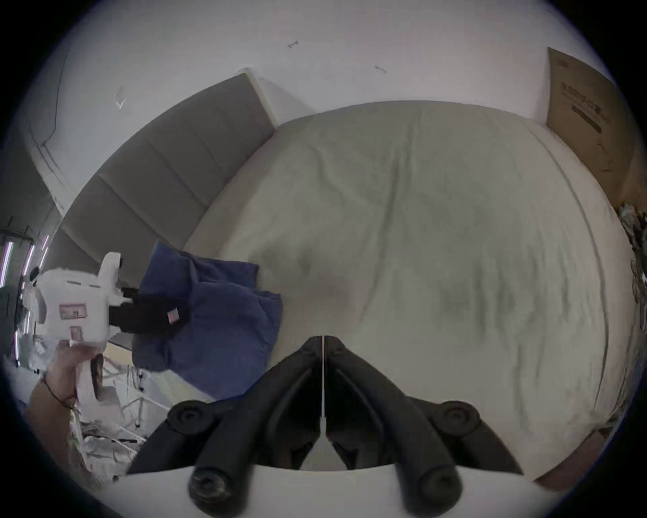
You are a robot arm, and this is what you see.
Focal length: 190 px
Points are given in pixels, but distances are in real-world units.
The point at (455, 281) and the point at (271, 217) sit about 34.7 centimeters from each other.
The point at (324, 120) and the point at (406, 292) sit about 76.2 centimeters from each other.
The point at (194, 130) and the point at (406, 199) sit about 65.6 centimeters from each other.
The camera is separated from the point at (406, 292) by 21.9 centimeters.
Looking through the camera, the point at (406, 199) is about 29.6 centimeters away.
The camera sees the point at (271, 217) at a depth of 38.4 centimeters.
